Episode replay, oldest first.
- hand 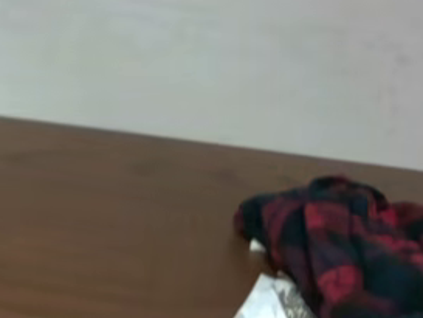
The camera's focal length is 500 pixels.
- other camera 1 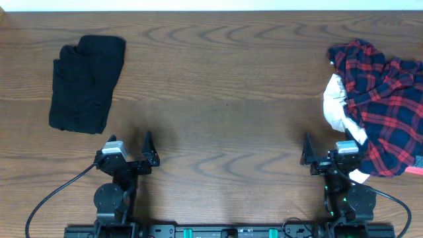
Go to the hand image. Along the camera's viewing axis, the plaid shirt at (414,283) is 12.5 inches out.
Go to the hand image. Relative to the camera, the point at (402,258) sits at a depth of 13.6 inches.
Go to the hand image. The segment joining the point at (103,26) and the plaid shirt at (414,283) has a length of 16.1 inches.
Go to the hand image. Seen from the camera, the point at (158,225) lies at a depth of 17.6 inches.
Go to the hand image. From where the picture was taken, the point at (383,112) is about 25.2 inches away.
